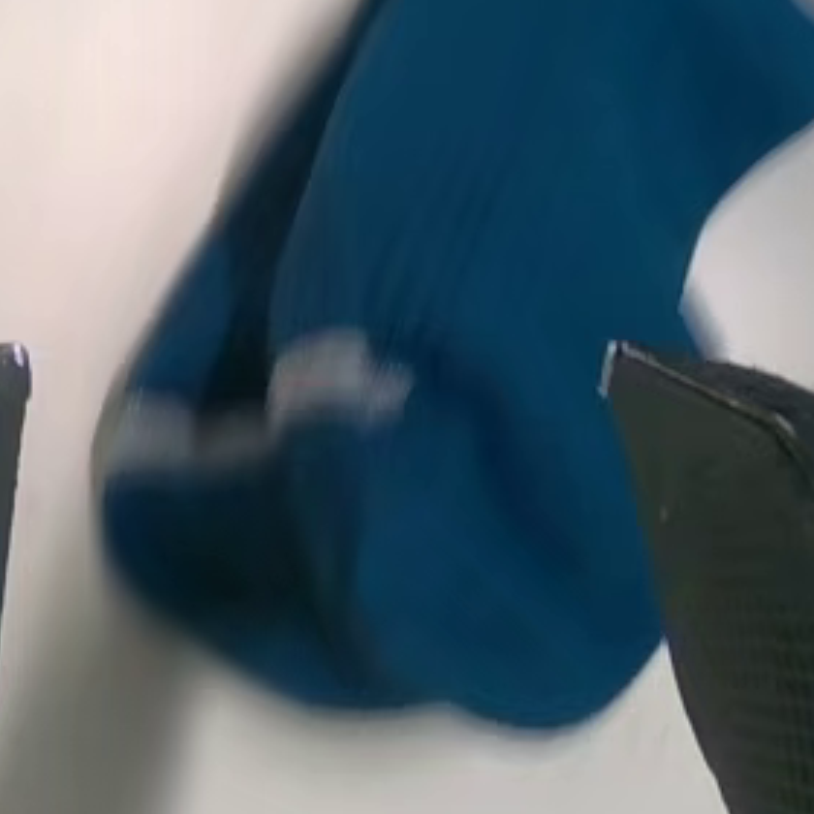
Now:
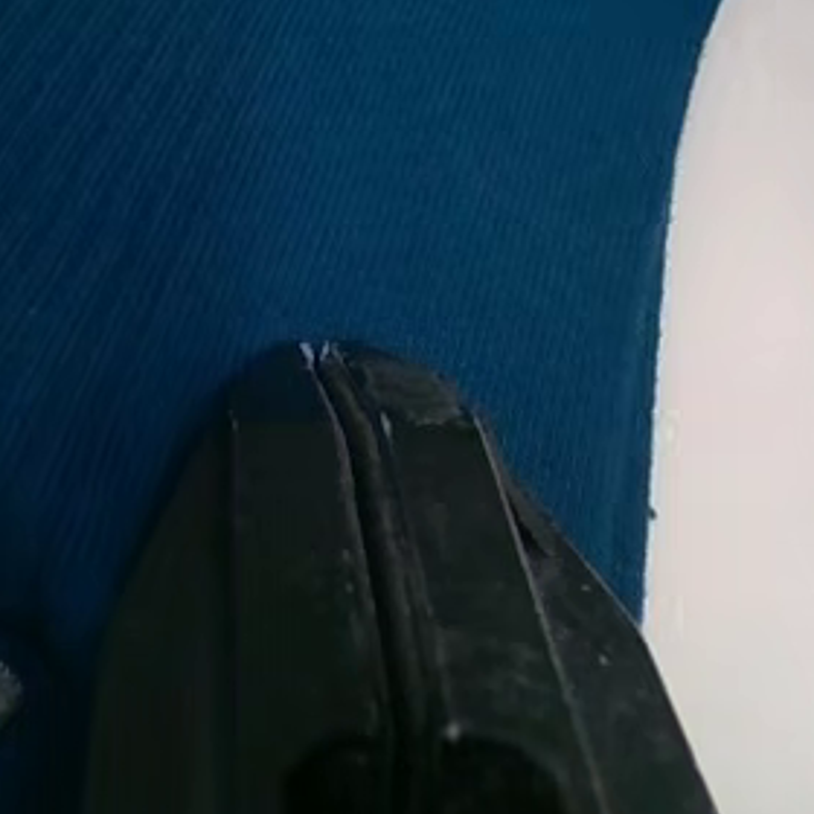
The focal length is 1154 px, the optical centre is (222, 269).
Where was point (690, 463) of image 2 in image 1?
hidden
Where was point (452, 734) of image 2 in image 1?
on the gripper
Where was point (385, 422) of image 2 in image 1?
on the gripper
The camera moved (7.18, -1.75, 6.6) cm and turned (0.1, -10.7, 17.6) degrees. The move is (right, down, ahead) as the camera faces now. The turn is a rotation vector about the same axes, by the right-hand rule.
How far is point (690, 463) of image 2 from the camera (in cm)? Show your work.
Same point in image 1: hidden, so can't triangulate
Estimated depth ≈ 11.0 cm
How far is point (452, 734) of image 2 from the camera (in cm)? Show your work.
Same point in image 1: it moves with the camera, so can't triangulate
Estimated depth ≈ 5.6 cm
